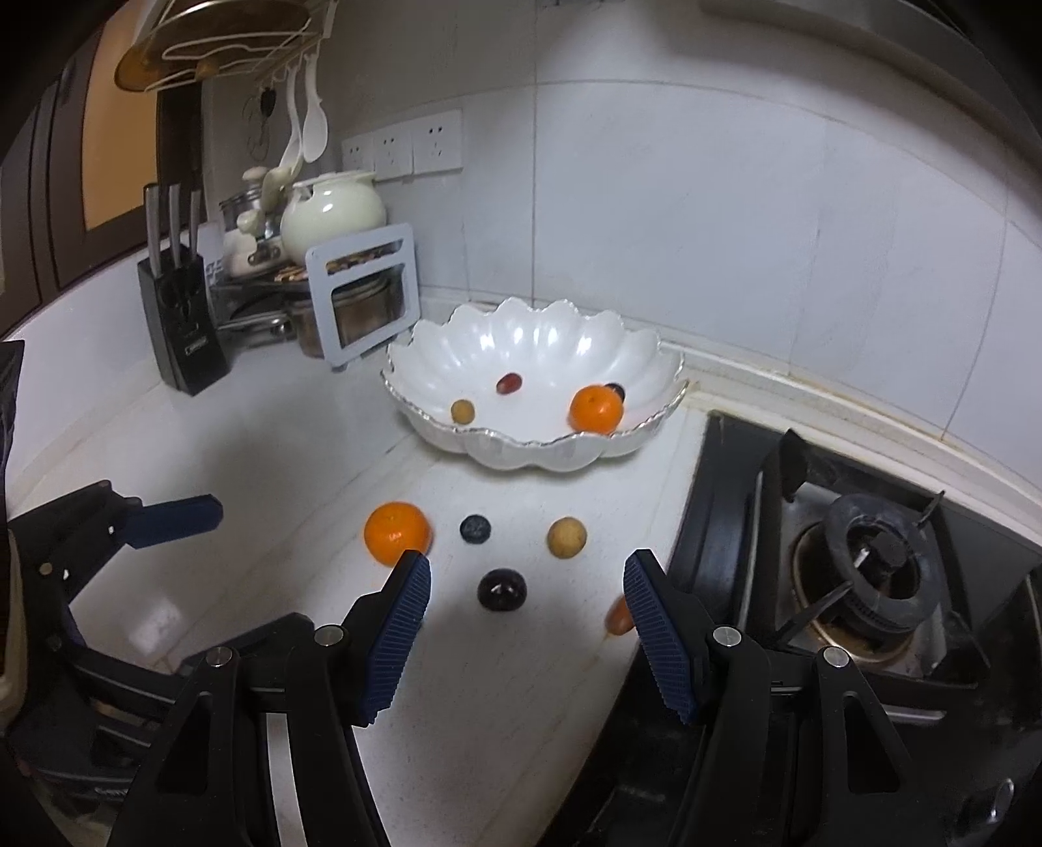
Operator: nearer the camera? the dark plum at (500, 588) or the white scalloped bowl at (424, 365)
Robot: dark plum
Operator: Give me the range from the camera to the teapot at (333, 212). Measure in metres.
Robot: 0.415
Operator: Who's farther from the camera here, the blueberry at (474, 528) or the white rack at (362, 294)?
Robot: white rack
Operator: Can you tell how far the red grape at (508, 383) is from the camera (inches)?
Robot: 16.2
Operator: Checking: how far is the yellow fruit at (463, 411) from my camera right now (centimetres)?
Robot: 36.5
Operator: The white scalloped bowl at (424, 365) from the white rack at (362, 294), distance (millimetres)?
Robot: 189
